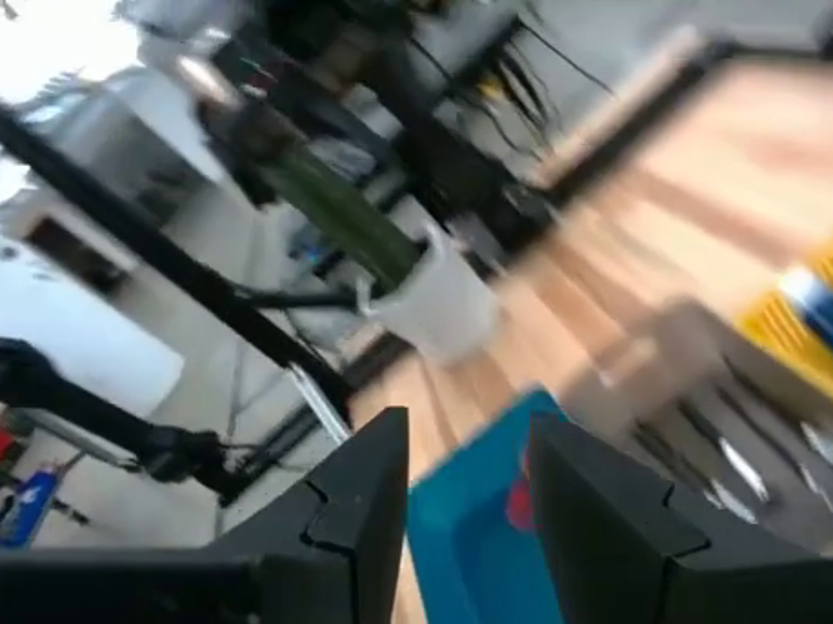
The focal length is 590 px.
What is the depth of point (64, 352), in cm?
405.3
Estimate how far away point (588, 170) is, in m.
0.856
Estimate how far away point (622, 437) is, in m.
0.530
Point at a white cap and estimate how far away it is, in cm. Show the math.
Position in the image: (802, 288)
Endpoints: (785, 271), (816, 301)
Span in pixels = √((816 − 785)² + (301 − 271)²) = 43 px
Real span ≈ 3.2 cm
Distance from the camera = focal length × real span / span in pixels = 590 × 3.2 / 43 = 43.9 cm
